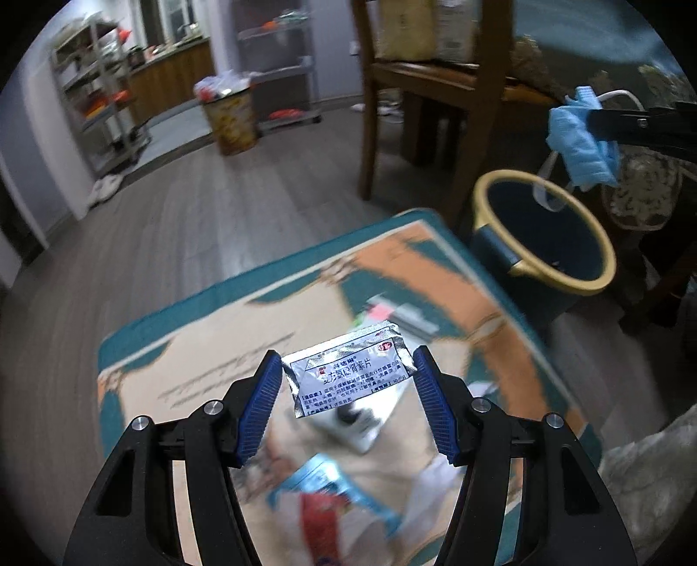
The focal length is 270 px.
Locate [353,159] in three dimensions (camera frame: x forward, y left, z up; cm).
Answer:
(91.1, -1.5, 47.1)

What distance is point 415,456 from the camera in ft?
0.612

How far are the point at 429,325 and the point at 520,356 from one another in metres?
0.107

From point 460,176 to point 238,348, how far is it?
0.433m

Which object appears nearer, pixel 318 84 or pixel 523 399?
pixel 523 399

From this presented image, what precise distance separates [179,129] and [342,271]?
88.26 inches

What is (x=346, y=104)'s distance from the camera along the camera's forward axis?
1.311m

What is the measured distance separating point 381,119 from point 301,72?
478 mm

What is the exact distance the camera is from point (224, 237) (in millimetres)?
698

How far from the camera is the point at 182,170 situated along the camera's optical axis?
1021mm

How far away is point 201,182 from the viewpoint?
912 mm

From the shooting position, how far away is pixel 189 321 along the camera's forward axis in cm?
26.5

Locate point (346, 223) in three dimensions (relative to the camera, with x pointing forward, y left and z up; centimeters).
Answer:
(69.8, 0.9, 17.0)

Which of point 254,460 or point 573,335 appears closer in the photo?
point 254,460

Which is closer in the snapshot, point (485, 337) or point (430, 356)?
point (430, 356)

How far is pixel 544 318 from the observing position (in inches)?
13.13

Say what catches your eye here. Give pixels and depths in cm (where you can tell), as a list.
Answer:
- white box (370, 426): 18.8 cm
- silver foil sachet (348, 374): 11.2 cm
- mask (579, 143)
- bin (544, 234): 42.5 cm
- rug (208, 348): 25.0 cm

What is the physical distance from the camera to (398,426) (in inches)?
8.01
